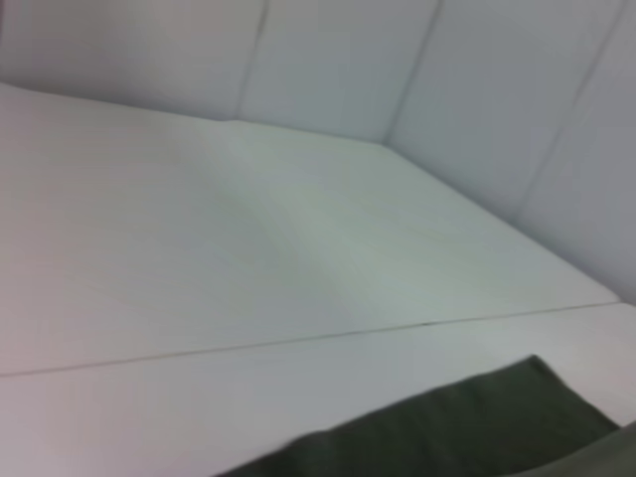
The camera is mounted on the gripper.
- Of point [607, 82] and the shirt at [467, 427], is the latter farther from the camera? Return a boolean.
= false
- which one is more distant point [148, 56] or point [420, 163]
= point [420, 163]
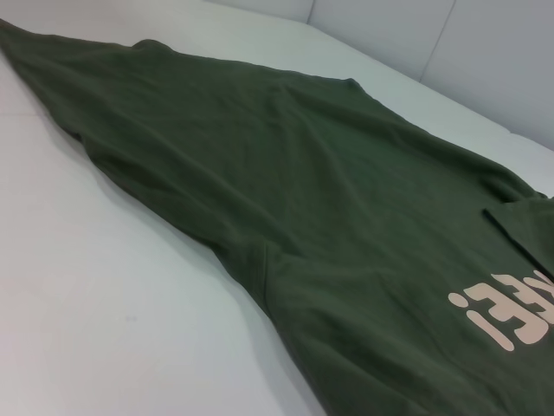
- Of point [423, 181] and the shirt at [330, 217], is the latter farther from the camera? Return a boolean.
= false
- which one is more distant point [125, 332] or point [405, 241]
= point [405, 241]
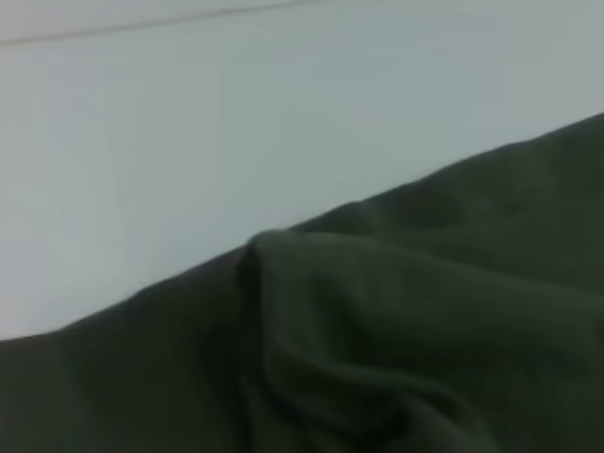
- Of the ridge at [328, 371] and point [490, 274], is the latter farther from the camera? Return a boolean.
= true
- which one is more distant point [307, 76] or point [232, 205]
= point [307, 76]
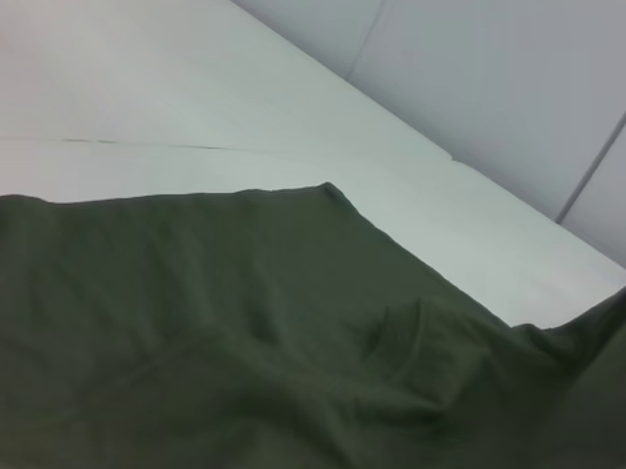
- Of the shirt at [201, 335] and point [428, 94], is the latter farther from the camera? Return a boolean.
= true
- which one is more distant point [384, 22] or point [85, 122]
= point [384, 22]
